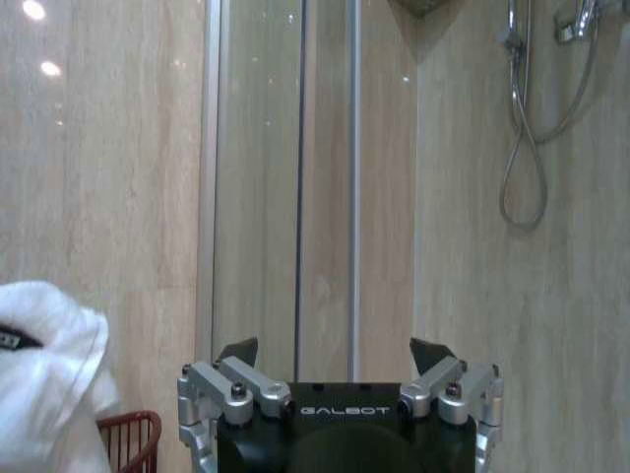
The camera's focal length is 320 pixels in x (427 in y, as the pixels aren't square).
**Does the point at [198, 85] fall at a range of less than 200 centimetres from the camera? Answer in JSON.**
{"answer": true}

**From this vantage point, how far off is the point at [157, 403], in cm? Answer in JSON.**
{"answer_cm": 72.9}

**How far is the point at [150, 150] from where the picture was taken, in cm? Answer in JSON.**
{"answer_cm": 72.6}

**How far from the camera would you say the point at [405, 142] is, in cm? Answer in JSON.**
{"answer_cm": 126.7}

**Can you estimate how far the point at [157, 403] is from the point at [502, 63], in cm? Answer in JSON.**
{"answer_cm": 126.4}

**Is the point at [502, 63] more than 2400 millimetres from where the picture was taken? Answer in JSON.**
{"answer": false}

